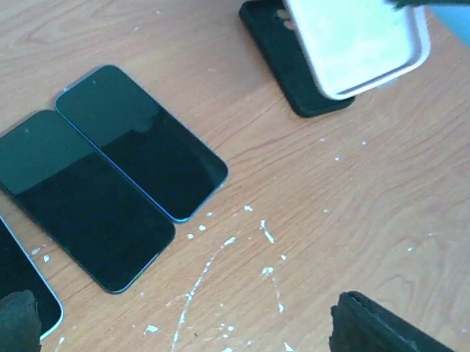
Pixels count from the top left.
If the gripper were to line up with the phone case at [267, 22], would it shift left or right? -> From the hand's current position, the phone case at [267, 22] is to the right.
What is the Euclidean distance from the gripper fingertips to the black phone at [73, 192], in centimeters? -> The distance from the fingertips to the black phone at [73, 192] is 21.2 cm.
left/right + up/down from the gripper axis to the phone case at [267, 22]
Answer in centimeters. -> To line the gripper up with the phone case at [267, 22] in its own frame, it should move 9.2 cm right and 4.3 cm up.
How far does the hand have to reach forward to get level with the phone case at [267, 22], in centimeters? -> Measured along the approach axis, the fingertips are short of the phone case at [267, 22] by 39.1 cm.
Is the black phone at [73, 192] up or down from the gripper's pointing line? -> For pointing at the black phone at [73, 192], the required vertical shift in the gripper's frame is down.
